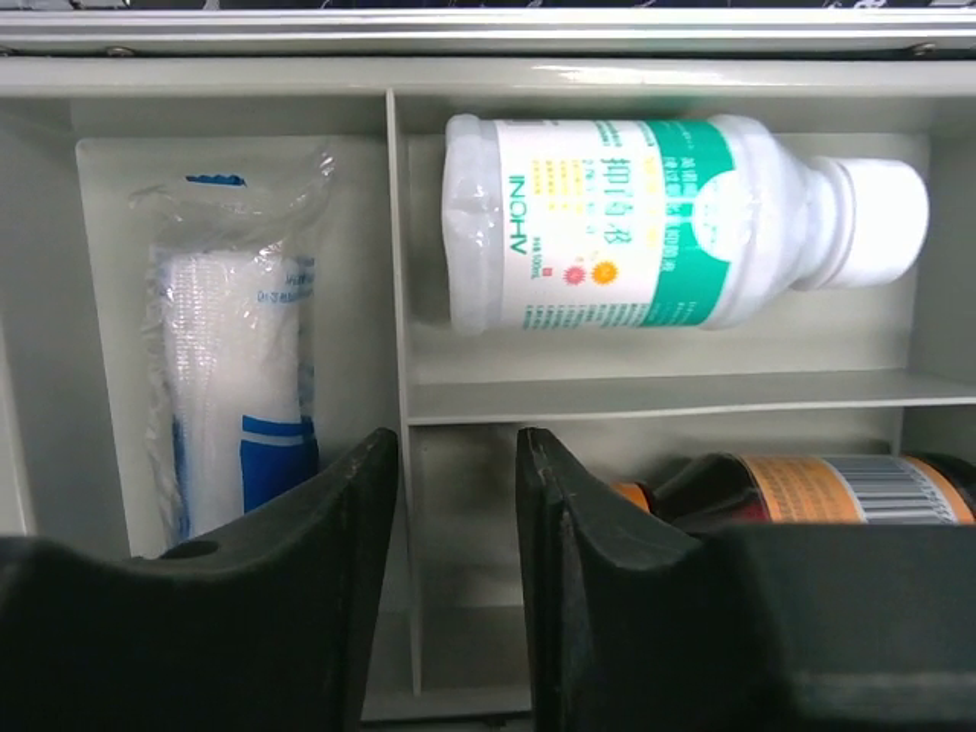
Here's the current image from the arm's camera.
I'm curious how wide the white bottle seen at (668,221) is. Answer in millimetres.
Just about 41 mm.
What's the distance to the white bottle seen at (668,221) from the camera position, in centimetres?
11.2 cm from the camera.
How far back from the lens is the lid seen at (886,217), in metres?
About 0.123 m.
